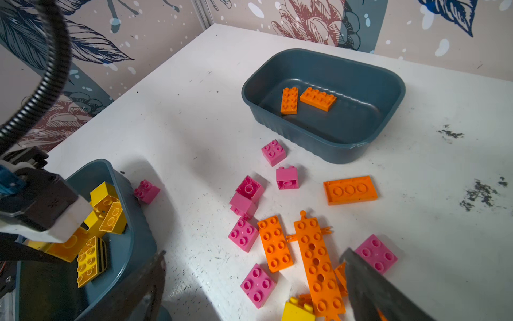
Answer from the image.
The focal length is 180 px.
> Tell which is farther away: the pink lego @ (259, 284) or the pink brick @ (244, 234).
The pink brick, by depth.
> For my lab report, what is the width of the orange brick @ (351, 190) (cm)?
Somewhere near 3.3 cm.
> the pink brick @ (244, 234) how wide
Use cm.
Approximately 3.5 cm.
